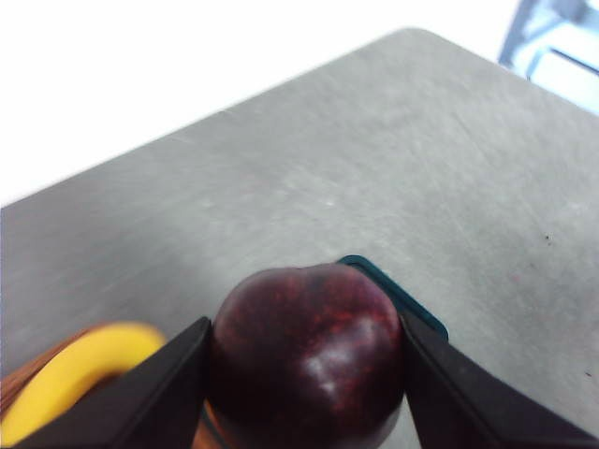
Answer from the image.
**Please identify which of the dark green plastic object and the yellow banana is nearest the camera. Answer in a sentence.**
The dark green plastic object and the yellow banana differ in depth, and the closer of them is the yellow banana.

